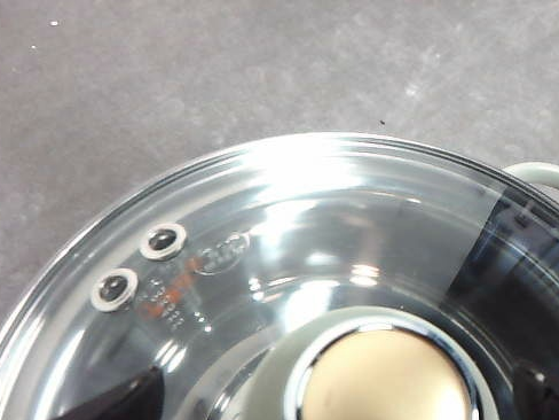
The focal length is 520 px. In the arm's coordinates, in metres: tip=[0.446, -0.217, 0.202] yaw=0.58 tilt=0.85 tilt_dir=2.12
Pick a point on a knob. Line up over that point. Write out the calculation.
Knob: pixel (385, 415)
Spot straight below the gripper: (339, 381)
Gap right in the picture ≈ 0.010 m
Gap up in the picture ≈ -0.012 m
Picture right, in the arm's axes = (cos(yaw), sin(yaw)) = (cos(0.58), sin(0.58)) = (0.836, 0.548)
Picture up, in the arm's axes = (-sin(yaw), cos(yaw)) = (-0.548, 0.836)
Move = gap right · picture right + gap up · picture up = 0.010 · (0.836, 0.548) + (-0.012) · (-0.548, 0.836) = (0.015, -0.005) m
Goal = tip + move = (0.446, -0.217) + (0.015, -0.005) = (0.461, -0.222) m
Distance to move = √(0.015² + (-0.005)²) = 0.016 m
Lined up to begin with (within 0.02 m)? 0.016 < 0.02, so yes
